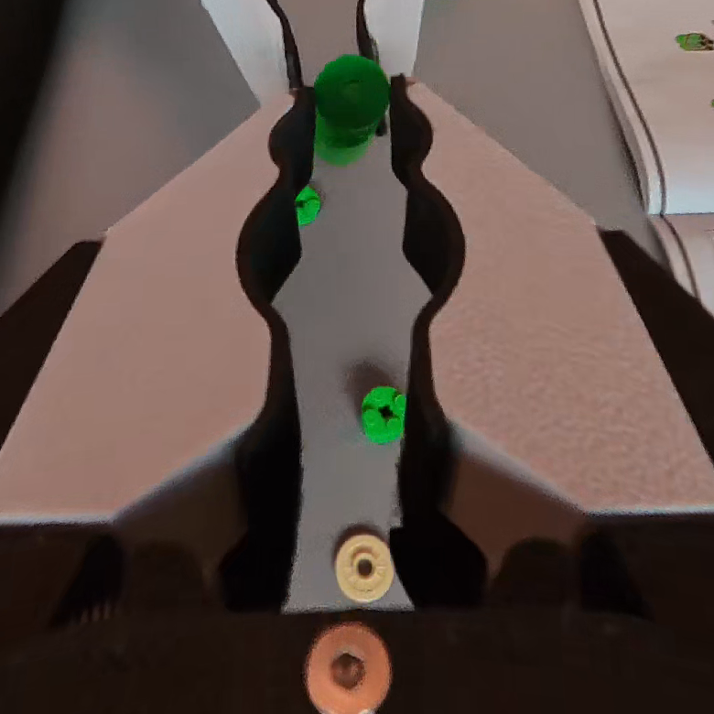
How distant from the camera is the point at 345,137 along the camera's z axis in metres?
0.149

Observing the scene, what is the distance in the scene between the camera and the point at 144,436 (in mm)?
75

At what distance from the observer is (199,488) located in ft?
0.239

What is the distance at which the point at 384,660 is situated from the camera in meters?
0.059

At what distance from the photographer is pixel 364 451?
25.9 centimetres

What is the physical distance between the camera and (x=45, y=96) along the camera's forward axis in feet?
0.961

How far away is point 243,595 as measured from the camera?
242 mm

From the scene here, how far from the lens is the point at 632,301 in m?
0.087

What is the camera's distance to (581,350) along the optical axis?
0.267ft
